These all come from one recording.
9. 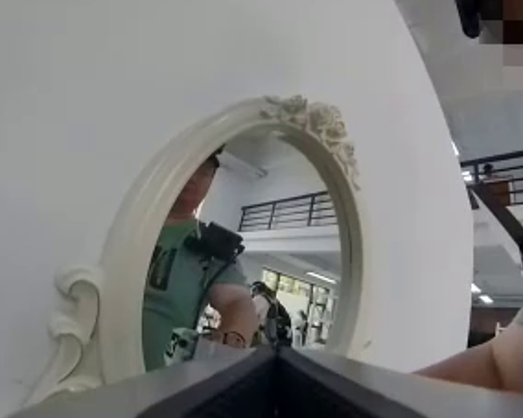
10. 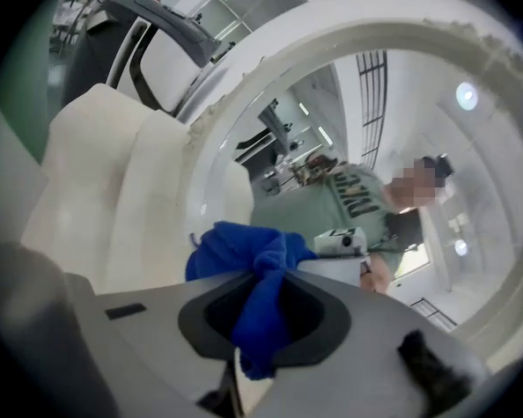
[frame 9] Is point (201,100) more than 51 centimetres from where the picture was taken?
No
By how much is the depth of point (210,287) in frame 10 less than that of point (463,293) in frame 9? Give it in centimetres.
126.5 centimetres
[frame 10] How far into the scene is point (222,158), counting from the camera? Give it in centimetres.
27.8 centimetres
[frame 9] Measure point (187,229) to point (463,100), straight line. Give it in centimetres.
595.0 centimetres
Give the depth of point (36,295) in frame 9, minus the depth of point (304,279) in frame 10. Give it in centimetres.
17.0 centimetres
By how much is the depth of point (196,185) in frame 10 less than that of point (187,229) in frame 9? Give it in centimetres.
13.7 centimetres
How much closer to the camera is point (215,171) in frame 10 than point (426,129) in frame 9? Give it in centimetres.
85.9 centimetres
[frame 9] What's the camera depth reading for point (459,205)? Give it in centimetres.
141.6 centimetres
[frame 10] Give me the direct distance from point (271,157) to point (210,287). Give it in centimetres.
99.8 centimetres
